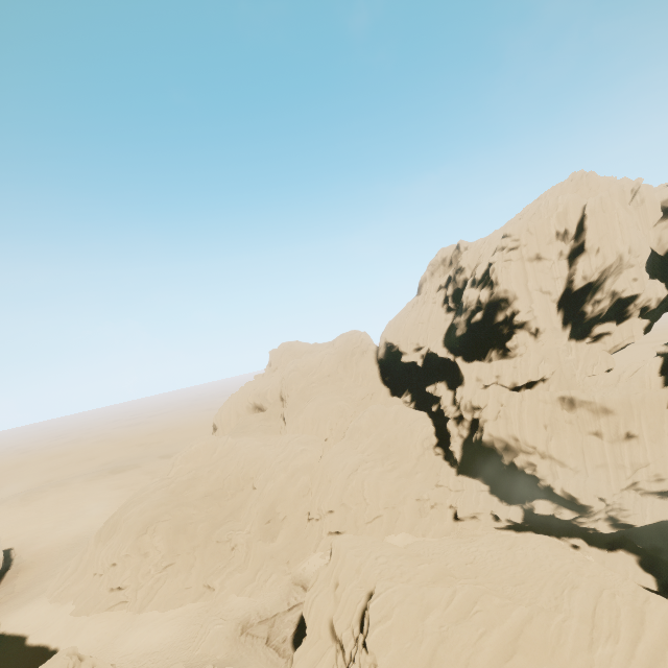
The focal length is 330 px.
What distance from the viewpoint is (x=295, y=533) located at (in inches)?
1752

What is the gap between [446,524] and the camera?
143 ft

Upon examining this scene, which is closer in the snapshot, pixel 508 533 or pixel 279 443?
pixel 508 533

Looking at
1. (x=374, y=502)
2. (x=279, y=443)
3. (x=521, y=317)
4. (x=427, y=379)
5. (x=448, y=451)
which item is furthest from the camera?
(x=427, y=379)

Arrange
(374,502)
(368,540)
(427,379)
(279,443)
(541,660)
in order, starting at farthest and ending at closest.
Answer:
(427,379) → (279,443) → (374,502) → (368,540) → (541,660)

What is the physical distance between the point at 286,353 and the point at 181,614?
5004 cm

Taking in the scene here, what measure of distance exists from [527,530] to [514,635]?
26.5 meters

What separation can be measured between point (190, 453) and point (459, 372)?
4237cm

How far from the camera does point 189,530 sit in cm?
4238

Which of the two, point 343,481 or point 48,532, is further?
point 48,532

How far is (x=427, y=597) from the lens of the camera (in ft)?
65.6

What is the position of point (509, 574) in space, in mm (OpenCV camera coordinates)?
(13724, 18773, 26062)

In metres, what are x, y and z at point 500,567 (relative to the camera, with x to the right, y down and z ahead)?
(13.68, 19.16, 27.44)

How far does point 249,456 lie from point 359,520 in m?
18.2

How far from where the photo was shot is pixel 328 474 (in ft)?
154

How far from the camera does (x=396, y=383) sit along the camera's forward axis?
2645 inches

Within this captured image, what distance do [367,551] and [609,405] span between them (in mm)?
29743

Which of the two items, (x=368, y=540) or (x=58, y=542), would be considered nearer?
(x=368, y=540)

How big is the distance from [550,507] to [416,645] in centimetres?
2809

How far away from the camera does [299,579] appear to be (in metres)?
40.1

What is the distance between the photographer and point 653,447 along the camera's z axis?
1323 inches

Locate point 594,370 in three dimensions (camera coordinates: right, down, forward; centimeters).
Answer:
(3404, 471, 4366)

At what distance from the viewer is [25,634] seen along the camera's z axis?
3750 centimetres
